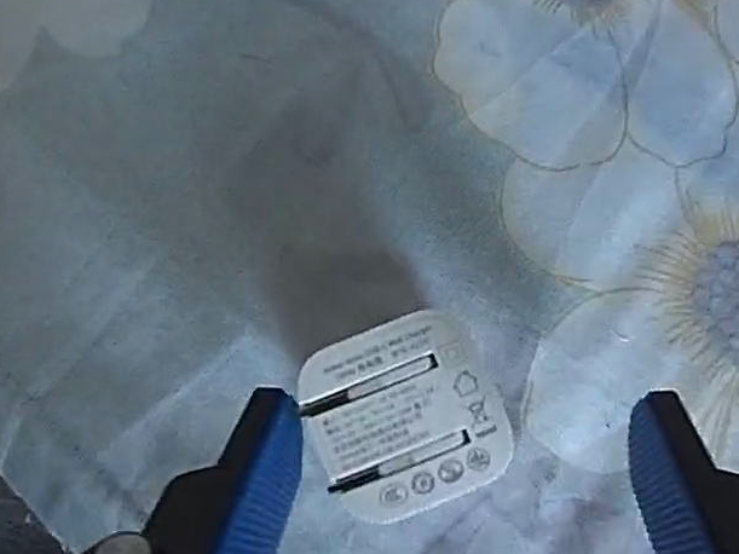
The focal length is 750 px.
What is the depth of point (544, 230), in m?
0.14
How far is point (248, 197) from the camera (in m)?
0.15
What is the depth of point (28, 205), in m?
0.15
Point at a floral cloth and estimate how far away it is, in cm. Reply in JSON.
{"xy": [215, 70], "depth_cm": 15.9}
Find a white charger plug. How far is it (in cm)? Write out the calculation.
Position in the image: (413, 417)
Opposite edges: (365, 331), (439, 505)
Span in the image = √((439 - 365)² + (505 - 331)²) = 189 px
Real span ≈ 3.5 cm
Depth = focal length · real span / span in the image = 750 · 3.5 / 189 = 13.9 cm
